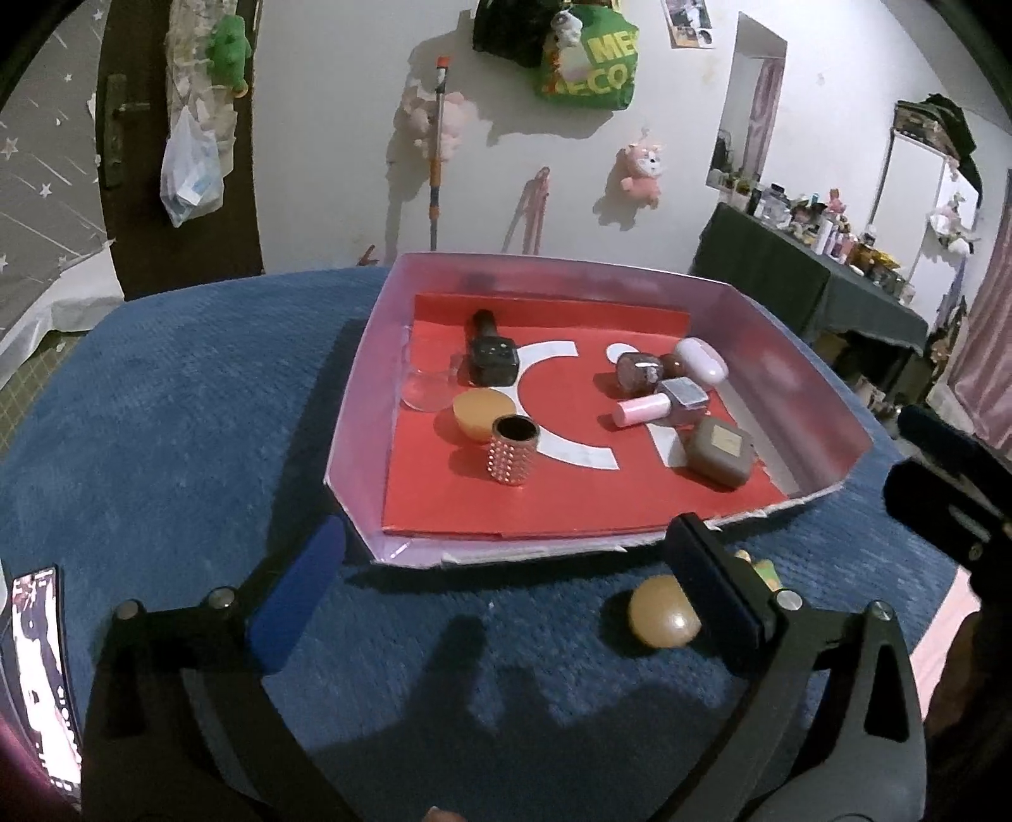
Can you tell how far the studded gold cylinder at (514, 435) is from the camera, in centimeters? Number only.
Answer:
21.3
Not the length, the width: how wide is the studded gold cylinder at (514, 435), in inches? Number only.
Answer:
1.0
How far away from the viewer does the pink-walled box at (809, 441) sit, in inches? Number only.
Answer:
9.3
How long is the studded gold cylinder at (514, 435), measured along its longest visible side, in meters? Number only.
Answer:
0.038
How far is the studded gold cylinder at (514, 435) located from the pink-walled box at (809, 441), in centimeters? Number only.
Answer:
23.8
